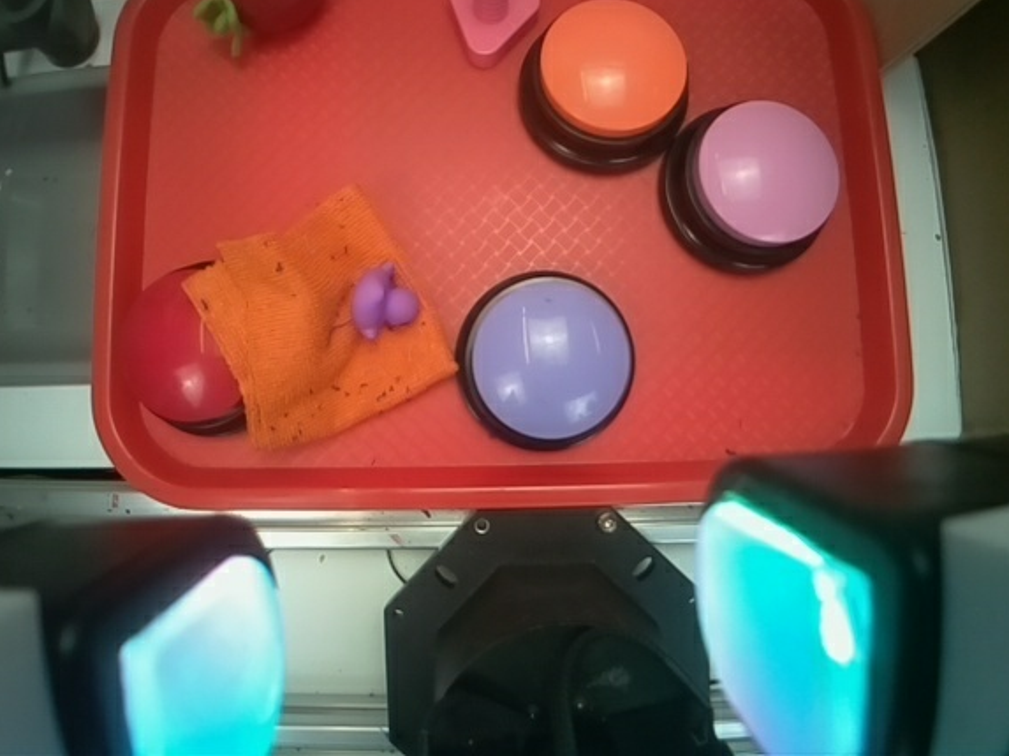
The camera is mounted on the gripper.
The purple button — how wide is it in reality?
about 3.2in

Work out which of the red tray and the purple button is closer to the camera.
the purple button

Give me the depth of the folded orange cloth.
about 9.7in

